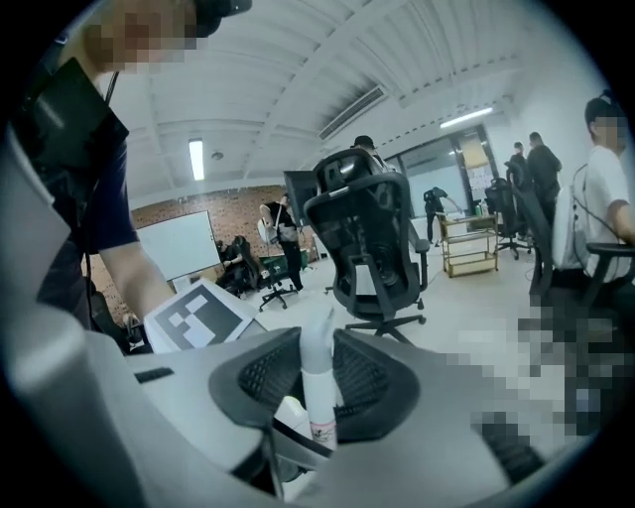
Say how far pixel (x=375, y=282) is from pixel (x=424, y=319).
(a) 2.7 feet
(b) 1.3 feet
Answer: a
Depth reading at pixel (x=422, y=177)?
(a) 11.7 feet
(b) 7.3 feet
Answer: a
please estimate depth for pixel (x=244, y=118)
(a) 38.1 feet
(b) 20.4 feet
(c) 10.9 feet
(d) 5.8 feet
Answer: d
depth of pixel (x=260, y=306)
(a) 7.0 feet
(b) 1.6 feet
(c) 3.3 feet
(d) 14.7 feet
Answer: a
Tell me which of pixel (x=413, y=155) and pixel (x=375, y=282) sits nearer to the lens.
(a) pixel (x=375, y=282)
(b) pixel (x=413, y=155)
Answer: a
How far away from the viewer does pixel (x=424, y=319) sit?
(a) 0.5 feet
(b) 3.4 feet
(c) 1.8 feet
(d) 0.9 feet
Answer: b
